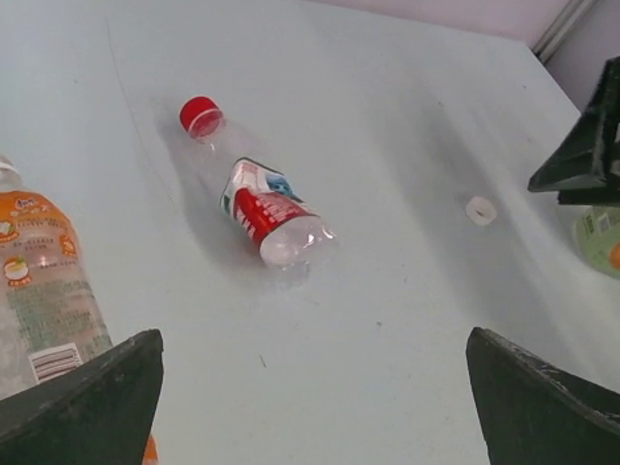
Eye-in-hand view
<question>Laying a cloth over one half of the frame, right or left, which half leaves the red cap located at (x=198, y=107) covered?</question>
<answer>left</answer>
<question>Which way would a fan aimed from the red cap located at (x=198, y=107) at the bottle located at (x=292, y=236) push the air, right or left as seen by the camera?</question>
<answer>right</answer>
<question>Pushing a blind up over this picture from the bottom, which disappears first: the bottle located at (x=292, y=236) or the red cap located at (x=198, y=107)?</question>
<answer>the bottle</answer>
